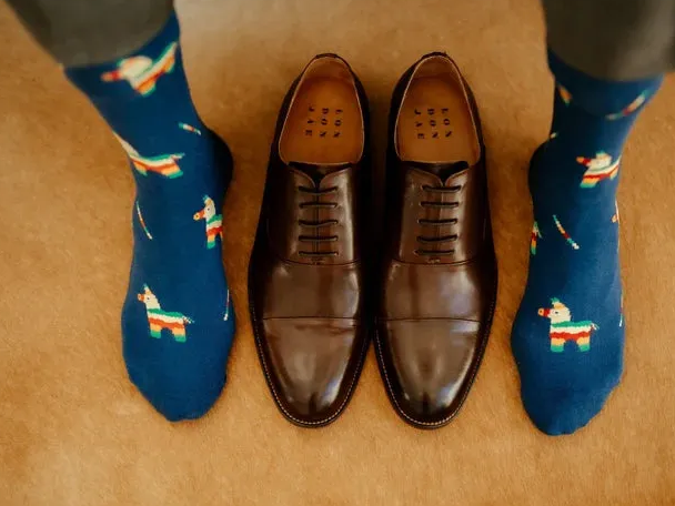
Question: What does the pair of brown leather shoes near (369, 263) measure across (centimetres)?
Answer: Approximately 18.2 centimeters.

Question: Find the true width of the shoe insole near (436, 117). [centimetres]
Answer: Approximately 5.9 centimeters.

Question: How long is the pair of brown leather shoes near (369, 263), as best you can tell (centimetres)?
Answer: Approximately 28.5 centimeters.

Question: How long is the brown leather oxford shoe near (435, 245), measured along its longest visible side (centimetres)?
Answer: Approximately 28.7 centimeters.

